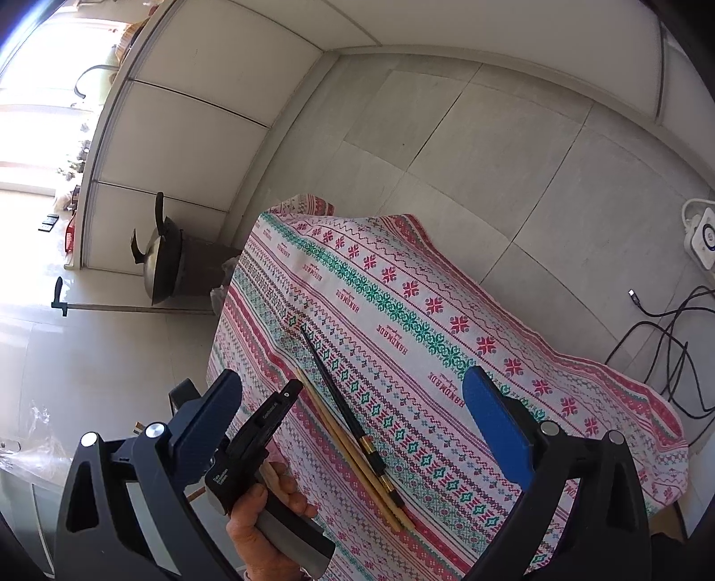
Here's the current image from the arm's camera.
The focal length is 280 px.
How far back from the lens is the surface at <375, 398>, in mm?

254 millimetres

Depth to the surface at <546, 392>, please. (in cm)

15.2 centimetres

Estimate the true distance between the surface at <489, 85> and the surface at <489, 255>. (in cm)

40.8 centimetres

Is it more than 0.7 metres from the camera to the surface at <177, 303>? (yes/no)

Yes

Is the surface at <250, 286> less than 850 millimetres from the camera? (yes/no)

Yes

